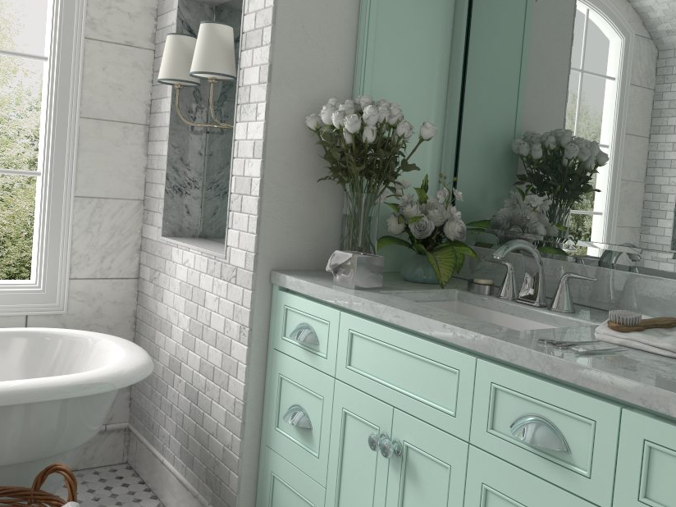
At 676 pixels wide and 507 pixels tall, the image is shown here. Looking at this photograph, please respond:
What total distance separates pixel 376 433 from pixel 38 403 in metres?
1.14

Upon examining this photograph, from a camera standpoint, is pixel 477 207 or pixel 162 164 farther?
pixel 162 164

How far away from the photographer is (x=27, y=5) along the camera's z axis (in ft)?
25.6

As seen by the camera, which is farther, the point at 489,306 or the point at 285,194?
the point at 285,194

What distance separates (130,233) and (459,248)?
173cm

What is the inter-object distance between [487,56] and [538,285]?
98 cm

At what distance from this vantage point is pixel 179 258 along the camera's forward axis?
318 cm

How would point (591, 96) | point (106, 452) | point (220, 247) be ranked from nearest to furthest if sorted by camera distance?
point (591, 96) < point (220, 247) < point (106, 452)

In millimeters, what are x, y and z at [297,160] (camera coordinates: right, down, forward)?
(-147, -339, 2632)

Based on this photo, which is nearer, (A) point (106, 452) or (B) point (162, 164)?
(B) point (162, 164)

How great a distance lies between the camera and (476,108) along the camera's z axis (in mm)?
2783

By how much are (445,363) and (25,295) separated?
7.36ft

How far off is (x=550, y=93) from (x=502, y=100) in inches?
9.0

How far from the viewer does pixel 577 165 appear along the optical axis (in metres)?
2.38

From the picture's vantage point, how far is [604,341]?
1.77 meters

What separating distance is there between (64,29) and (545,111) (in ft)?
7.11

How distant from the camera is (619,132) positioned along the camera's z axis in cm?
225

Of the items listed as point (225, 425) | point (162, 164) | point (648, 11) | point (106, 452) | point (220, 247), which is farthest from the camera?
point (106, 452)

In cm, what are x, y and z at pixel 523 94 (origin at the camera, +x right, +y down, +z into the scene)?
(67, -57, 258)

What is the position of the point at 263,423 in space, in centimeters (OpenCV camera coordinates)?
(-27, 61, 267)

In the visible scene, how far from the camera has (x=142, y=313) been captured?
3.56 m

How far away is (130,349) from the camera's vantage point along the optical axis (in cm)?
289

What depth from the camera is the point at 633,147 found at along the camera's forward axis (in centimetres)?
221
